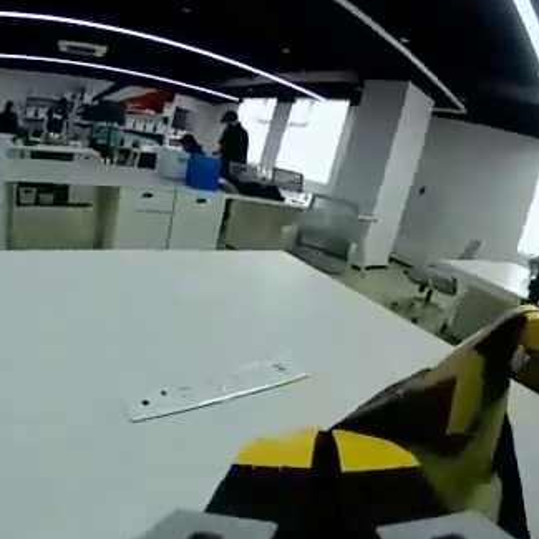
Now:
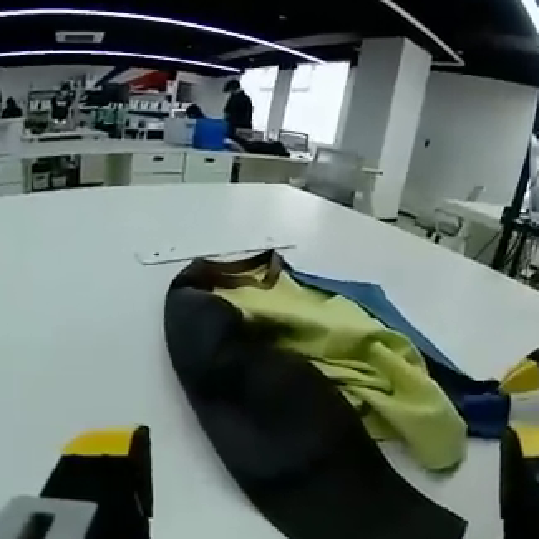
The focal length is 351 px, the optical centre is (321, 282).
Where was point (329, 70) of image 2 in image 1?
[328, 107]
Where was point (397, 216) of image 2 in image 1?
[387, 263]
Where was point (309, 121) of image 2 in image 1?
[304, 159]
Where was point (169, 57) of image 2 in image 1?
[169, 78]
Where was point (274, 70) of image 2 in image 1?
[273, 102]
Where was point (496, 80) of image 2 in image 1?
[496, 129]
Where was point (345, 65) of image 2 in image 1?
[345, 104]
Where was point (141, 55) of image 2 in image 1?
[141, 74]
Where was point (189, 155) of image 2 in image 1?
[181, 193]
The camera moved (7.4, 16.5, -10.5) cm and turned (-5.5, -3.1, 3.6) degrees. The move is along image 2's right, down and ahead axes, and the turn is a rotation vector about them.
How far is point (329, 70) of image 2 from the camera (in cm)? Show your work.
Match in image 1: (328, 107)
Lens distortion: too large to triangulate
Depth by eye: about 527.4 cm
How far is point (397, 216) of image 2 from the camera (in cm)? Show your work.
Match in image 1: (387, 263)
Lens distortion: small
With the camera's turn undone = (387, 263) rotated by (5.5, 3.1, -3.6) degrees = (405, 224)
Disparity in x = 405 - 397 = 8 px, too small to triangulate
Depth by eye: about 490.7 cm
